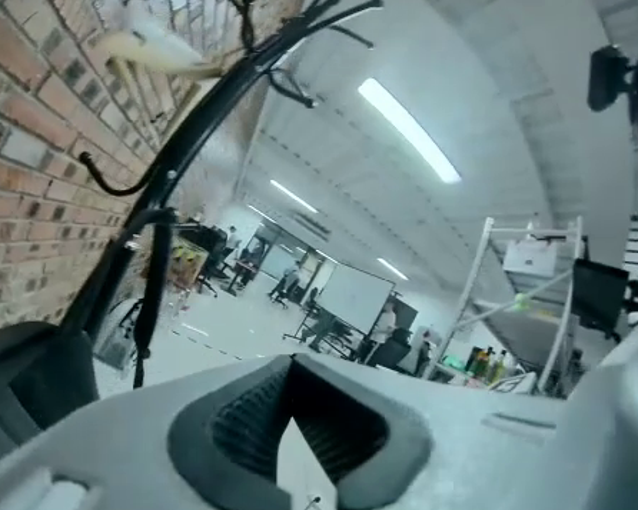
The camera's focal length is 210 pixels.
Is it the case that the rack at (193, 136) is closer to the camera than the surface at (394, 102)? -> Yes.
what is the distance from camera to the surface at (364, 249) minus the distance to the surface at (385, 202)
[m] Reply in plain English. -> Relative to the surface at (385, 202), the surface at (364, 249) is further back by 0.96 m.
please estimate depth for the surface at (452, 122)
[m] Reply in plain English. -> The camera sees the surface at (452, 122) at a depth of 1.65 m.
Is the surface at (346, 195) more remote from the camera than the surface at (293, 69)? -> Yes.
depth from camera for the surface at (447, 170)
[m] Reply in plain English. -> The z-distance from the camera to the surface at (447, 170) is 1.68 m.
